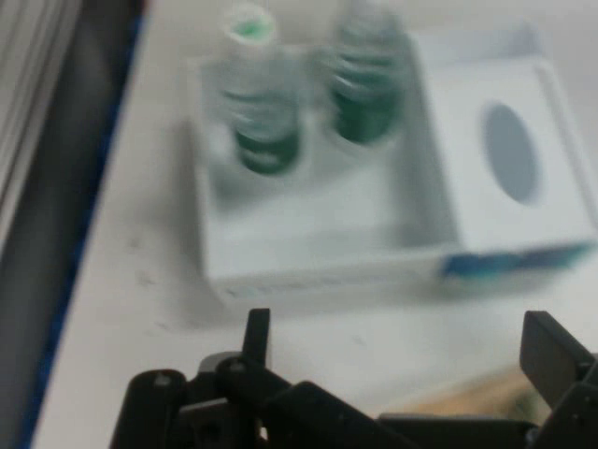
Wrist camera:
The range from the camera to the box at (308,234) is 20.0 in.
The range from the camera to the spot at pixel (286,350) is 18.6 in.
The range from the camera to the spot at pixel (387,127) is 19.3 in.
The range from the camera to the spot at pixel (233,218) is 20.4 in.
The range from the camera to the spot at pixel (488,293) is 19.0 in.
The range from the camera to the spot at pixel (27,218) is 26.8 in.
